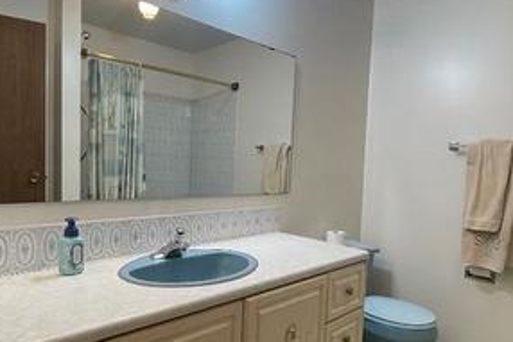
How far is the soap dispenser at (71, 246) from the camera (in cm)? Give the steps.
Endpoints: (71, 217), (71, 276)
Real size ≈ 19.1 cm
Size in pixels = 276 − 217 = 59 px
Focal length ≈ 370 px
Distance = focal length × real size ÷ size in pixels = 370 × 19.1 ÷ 59 = 119.8 cm
